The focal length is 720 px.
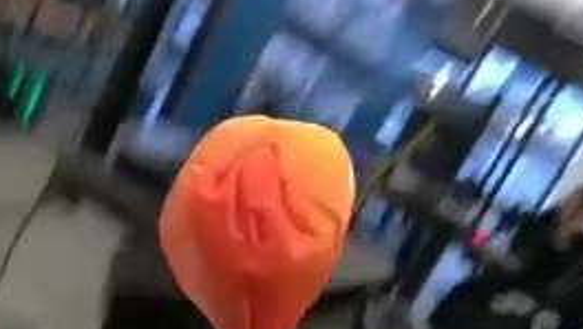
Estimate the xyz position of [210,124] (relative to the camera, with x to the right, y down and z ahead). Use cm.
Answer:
(-11.4, -5.4, 100.1)

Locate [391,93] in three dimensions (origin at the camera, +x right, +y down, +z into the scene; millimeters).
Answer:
(181, -127, 1407)

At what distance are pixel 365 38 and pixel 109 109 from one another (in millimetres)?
436

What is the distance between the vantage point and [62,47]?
481.8 centimetres

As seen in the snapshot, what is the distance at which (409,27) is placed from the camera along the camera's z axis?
4.416 feet

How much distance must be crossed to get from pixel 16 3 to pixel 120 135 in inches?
155.19

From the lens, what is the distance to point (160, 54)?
1.109 meters

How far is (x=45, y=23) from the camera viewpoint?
186.78 inches

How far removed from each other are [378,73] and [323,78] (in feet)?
0.595

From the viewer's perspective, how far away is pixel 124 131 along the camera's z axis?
1147 mm

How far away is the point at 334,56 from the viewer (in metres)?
1.185

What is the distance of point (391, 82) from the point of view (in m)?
1.390

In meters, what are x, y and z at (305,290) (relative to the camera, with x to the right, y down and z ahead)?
(0.002, 0.018, 0.104)

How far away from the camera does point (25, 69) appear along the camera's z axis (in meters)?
4.735

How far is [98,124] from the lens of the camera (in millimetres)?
1153
